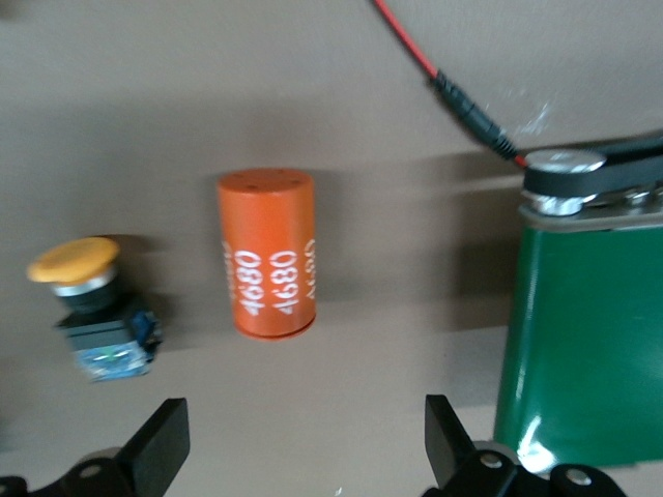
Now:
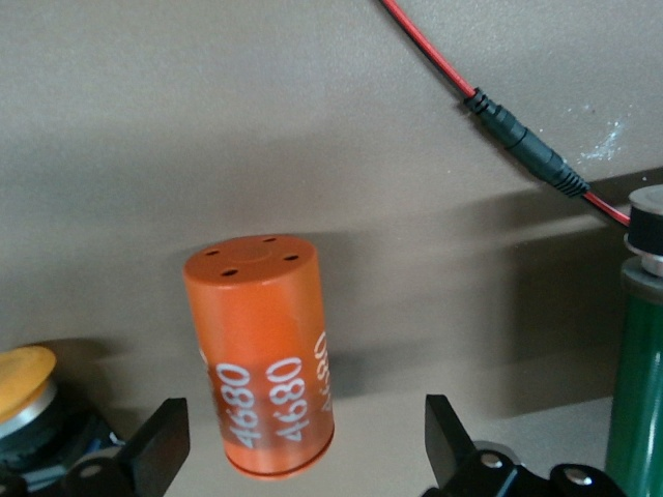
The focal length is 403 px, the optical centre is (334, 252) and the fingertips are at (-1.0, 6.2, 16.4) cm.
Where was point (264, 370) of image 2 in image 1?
[270, 257]
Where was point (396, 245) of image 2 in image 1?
[373, 185]
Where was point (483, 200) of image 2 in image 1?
[441, 156]
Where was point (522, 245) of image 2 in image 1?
[468, 194]
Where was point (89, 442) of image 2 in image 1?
[135, 313]
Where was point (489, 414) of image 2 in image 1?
[435, 330]
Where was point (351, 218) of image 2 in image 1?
[341, 161]
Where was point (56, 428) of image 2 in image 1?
[115, 296]
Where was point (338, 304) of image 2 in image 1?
[325, 227]
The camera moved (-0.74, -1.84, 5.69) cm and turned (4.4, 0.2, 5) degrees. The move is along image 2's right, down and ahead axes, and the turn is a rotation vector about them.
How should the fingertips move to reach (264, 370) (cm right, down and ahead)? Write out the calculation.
Same point in image 1: (270, 257)
Lens distortion: small
With the camera's turn undone = (270, 257) rotated by (-4.4, -0.2, -5) degrees = (270, 294)
Disparity in y = 294 - 370 = -76 px
Pixels from centre = 294 - 252 = 42 px
Depth = (focal length * move down - pixels from centre * move ahead) / disparity = (403 * (-1.84) - 42 * 5.69) / (-76) = (-741.52 - 238.98) / (-76) = -980.5 / (-76) = 12.9 cm
Right of the camera = (x - centre x) * depth / focal length = (264 - 334) * 12.9 / 403 = -2.2 cm
Down from the camera = (y - centre y) * depth / focal length = (370 - 252) * 12.9 / 403 = 3.8 cm
From the fingertips = (right, down, depth) - fingertips = (-2.2, 3.8, 12.9) - (-1.0, 6.2, 16.4) = (-1.2, -2.4, -3.5) cm
Is that point where the fingertips would close? no
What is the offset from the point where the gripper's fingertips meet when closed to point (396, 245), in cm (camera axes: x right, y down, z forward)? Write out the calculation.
Same point in image 1: (373, 185)
Lens distortion: small
With the camera's turn undone = (373, 185) rotated by (-4.4, -0.2, -5) degrees = (367, 213)
Disparity in y = 213 - 245 = -32 px
Pixels from centre = 213 - 252 = -39 px
Depth = (focal length * move down - pixels from centre * move ahead) / disparity = (403 * (-1.84) - (-39) * 5.69) / (-32) = (-741.52 - (-221.91)) / (-32) = -519.61 / (-32) = 16.2 cm
Right of the camera = (x - centre x) * depth / focal length = (396 - 334) * 16.2 / 403 = 2.5 cm
Down from the camera = (y - centre y) * depth / focal length = (245 - 252) * 16.2 / 403 = -0.3 cm
From the fingertips = (right, down, depth) - fingertips = (2.5, -0.3, 16.2) - (-1.0, 6.2, 16.4) = (3.5, -6.5, -0.2) cm
Is that point where the fingertips would close? no
